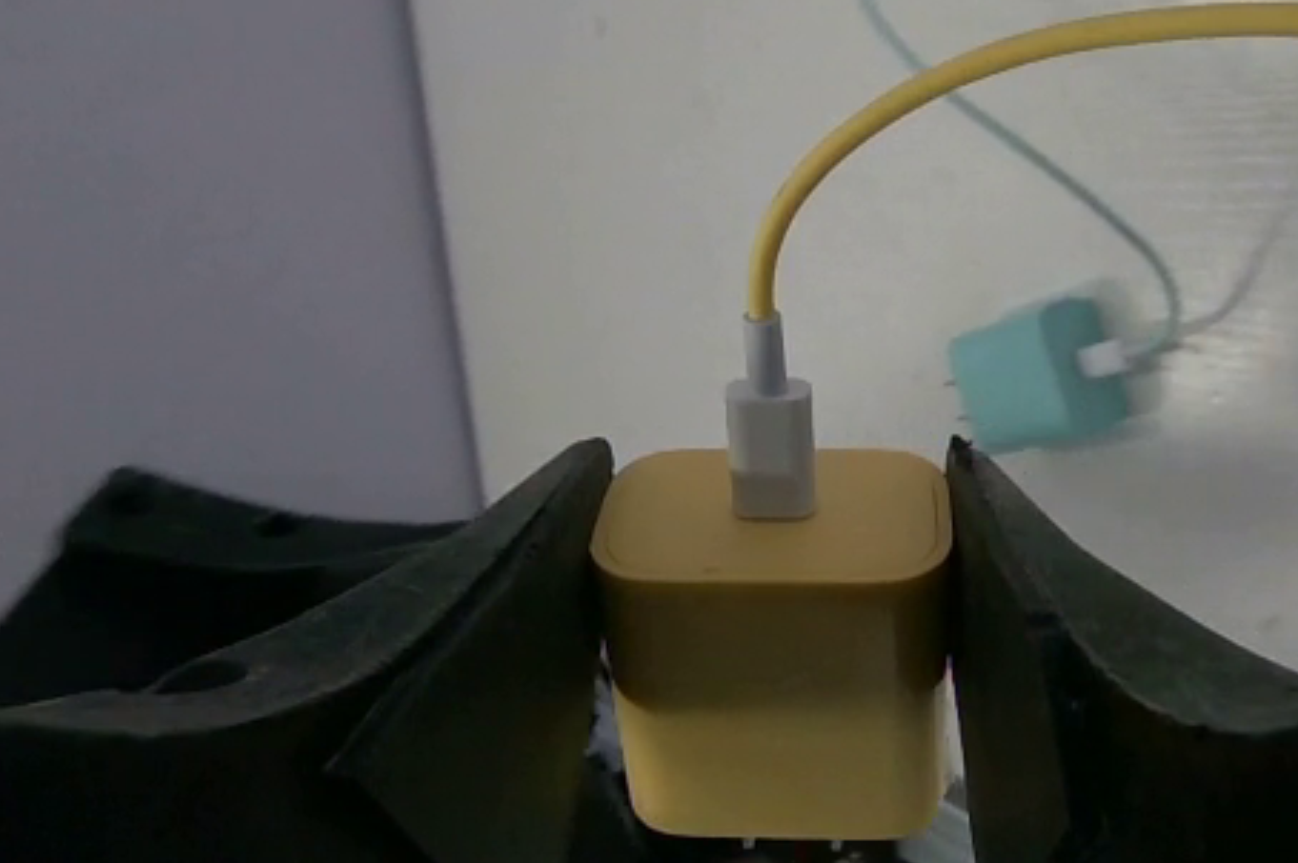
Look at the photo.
- Between saying the teal plug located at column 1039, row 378 is on the photo's right and saying it is on the photo's left, which is the mistake, the second or the first?
- The second.
- If the camera rolled a full turn around its lens axis, which side of the image would the teal plug be on, right or left?
- Right.
